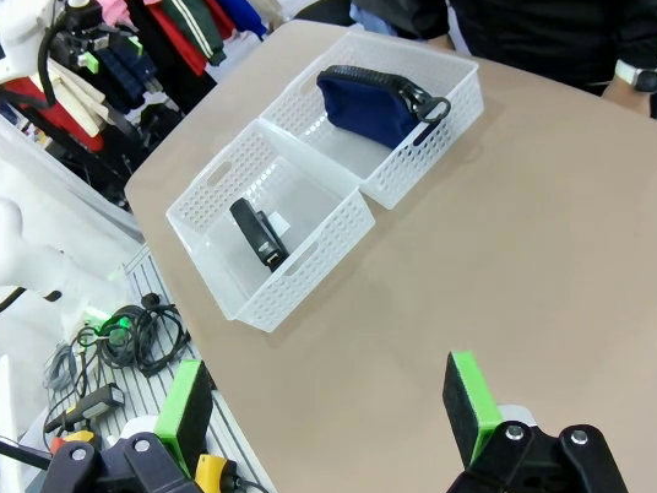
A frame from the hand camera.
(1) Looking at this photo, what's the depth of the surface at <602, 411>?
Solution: 31.3 cm
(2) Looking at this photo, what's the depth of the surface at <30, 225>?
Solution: 164.7 cm
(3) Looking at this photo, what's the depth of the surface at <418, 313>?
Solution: 45.9 cm
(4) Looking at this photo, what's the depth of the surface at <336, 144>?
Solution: 67.0 cm
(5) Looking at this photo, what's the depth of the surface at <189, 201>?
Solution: 69.2 cm
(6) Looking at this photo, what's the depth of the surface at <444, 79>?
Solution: 56.2 cm
